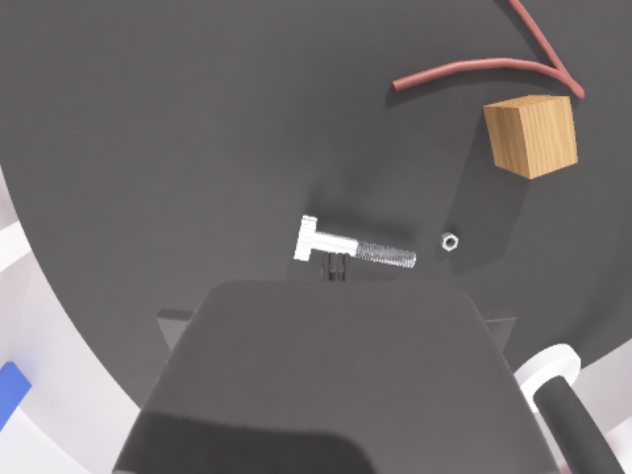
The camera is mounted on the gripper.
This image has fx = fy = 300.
The distance between the lens and the bolt at 348,246 is 0.160 m.
The distance between the lens and point 585,225 is 0.168 m.
Depth-wise, of point 252,49 and the nut at 449,245, the nearer is point 252,49.
Judging by eye, the block at 532,134 is 0.114 m from the camera.
From the viewpoint of this photo, point 464,79 is 0.137 m away.
Point 623,174 is at a depth of 0.149 m.
